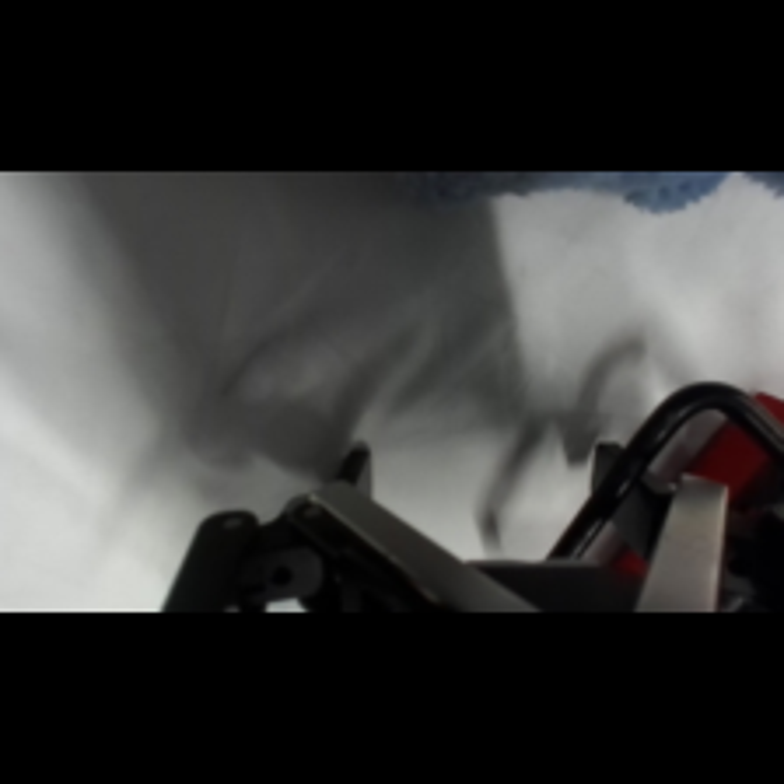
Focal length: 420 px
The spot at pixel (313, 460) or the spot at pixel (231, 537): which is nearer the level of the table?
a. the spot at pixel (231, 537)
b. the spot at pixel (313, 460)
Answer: b
